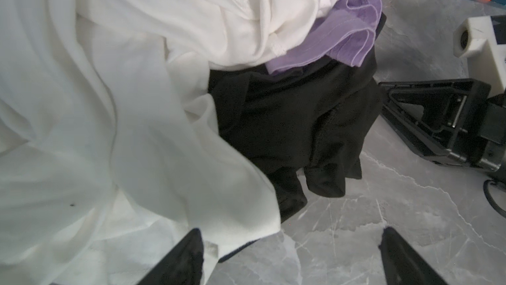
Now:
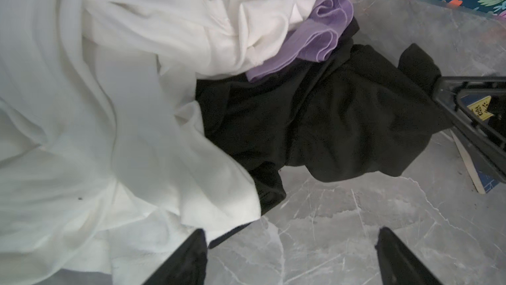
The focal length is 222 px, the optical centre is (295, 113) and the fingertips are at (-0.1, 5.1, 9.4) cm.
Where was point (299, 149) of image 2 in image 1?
[323, 153]
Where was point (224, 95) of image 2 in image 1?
[242, 88]
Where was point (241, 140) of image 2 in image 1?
[259, 142]
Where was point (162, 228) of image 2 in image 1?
[167, 239]
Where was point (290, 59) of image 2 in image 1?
[319, 55]
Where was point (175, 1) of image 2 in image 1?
out of view
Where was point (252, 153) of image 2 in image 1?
[272, 156]
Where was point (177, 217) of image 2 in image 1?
[184, 227]
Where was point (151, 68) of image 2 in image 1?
[157, 54]
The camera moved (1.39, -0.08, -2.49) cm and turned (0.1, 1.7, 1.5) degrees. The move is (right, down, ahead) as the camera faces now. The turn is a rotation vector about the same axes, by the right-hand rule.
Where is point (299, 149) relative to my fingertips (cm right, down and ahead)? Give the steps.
In image 1: (323, 153)
Lens distortion: small
Without the rotation = (323, 153) rotated by (-0.1, -1.7, -1.5) degrees = (317, 153)
Parallax in x = 317 - 299 = 18 px
Pixels from centre = 317 - 295 = 22 px
Depth = (focal length * move right - pixels from centre * move ahead) / parallax = (222 * 1.39 - 22 * (-2.49)) / 18 = (308.58 - (-54.78)) / 18 = 363.36 / 18 = 20.2 cm
Right of the camera ≈ 0.4 cm
Down from the camera ≈ 3.0 cm
Offset = (right, down, depth) - fingertips = (0.4, 3.0, 20.2) - (-0.1, 5.1, 9.4) = (0.5, -2.1, 10.8) cm
Would closing now pinch that exact spot? no
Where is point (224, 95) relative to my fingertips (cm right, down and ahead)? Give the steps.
In image 1: (242, 88)
Lens distortion: small
Without the rotation = (242, 88) rotated by (-0.1, -1.7, -1.5) degrees = (234, 90)
Parallax in x = 234 - 224 = 10 px
Pixels from centre = 234 - 295 = -61 px
Depth = (focal length * move right - pixels from centre * move ahead) / parallax = (222 * 1.39 - (-61) * (-2.49)) / 10 = (308.58 - 151.89) / 10 = 156.69 / 10 = 15.7 cm
Right of the camera = (x - centre x) * depth / focal length = (224 - 295) * 15.7 / 222 = -5.0 cm
Down from the camera = (y - centre y) * depth / focal length = (95 - 113) * 15.7 / 222 = -1.3 cm
Offset = (right, down, depth) - fingertips = (-5.0, -1.3, 15.7) - (-0.1, 5.1, 9.4) = (-4.9, -6.4, 6.3) cm
Would closing now pinch that exact spot? no
